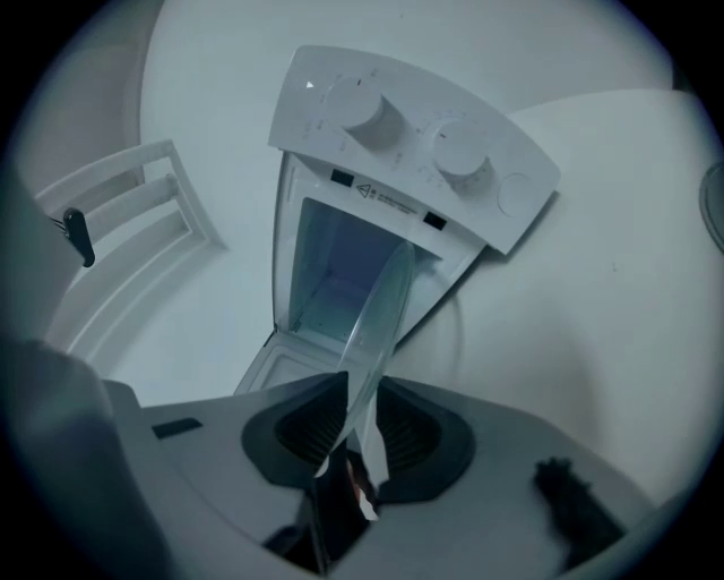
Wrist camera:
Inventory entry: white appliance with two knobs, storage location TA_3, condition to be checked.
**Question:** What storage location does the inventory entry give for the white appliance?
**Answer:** The storage location given is TA_3.

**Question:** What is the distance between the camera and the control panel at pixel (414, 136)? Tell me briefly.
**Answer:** Looking through the camera, the control panel at pixel (414, 136) is about 9.2 cm away.

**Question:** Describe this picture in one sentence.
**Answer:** A gripper holds a clear, thin, rounded object in front of a small white appliance with its door open, with a white slatted piece of furniture off to the left.

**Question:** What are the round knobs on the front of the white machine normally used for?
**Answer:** Adjusting its settings

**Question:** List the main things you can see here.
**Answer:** White appliance with two knobs, clear rounded object, gripper, white slatted furniture, white surface

